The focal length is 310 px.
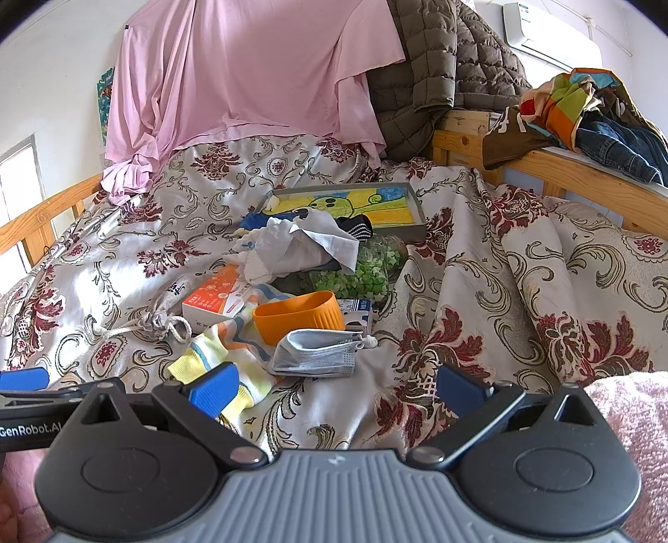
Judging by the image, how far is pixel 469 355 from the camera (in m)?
0.29

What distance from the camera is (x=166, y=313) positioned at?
357 mm

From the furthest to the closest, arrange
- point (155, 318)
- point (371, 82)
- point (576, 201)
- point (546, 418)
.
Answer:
1. point (371, 82)
2. point (576, 201)
3. point (155, 318)
4. point (546, 418)

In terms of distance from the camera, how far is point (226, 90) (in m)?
0.96

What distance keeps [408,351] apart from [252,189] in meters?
0.63

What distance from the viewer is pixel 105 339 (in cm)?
32.9

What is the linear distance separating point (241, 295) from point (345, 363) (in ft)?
0.57

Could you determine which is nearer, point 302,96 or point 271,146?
point 271,146

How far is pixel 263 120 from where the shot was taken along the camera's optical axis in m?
1.03

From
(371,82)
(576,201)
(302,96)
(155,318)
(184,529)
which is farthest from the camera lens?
(302,96)

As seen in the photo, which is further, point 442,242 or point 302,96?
point 302,96

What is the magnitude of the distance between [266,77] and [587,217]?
1.19 m

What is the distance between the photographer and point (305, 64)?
1.01m

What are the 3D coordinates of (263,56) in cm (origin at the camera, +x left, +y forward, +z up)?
(30.3, 95.8, 94.1)

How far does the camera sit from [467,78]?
29.21 inches

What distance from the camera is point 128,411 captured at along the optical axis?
62 millimetres

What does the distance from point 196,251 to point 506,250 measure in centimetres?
55.7

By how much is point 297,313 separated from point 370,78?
3.014ft

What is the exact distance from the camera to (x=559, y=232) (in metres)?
0.35

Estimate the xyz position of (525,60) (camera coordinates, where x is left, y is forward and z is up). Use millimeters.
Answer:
(-1071, 1162, 1317)

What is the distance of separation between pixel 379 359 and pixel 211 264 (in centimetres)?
36.5

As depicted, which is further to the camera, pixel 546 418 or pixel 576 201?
pixel 576 201

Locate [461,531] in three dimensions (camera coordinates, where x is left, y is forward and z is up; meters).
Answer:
(-0.019, 0.035, -0.038)
